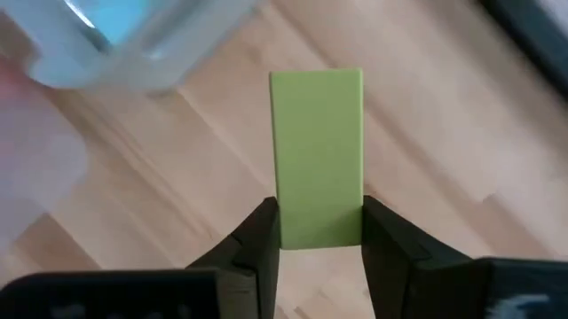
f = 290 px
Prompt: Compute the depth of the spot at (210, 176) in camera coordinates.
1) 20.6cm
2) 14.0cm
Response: 1) 20.6cm

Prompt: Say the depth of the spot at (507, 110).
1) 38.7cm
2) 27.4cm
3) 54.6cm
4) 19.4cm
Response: 4) 19.4cm

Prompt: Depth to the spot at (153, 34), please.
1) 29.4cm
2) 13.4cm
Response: 2) 13.4cm

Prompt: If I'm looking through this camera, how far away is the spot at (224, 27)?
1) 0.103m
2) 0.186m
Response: 2) 0.186m

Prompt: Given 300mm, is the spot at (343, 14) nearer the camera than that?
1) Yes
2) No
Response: 1) Yes

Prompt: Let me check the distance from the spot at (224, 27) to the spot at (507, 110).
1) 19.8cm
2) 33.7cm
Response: 1) 19.8cm

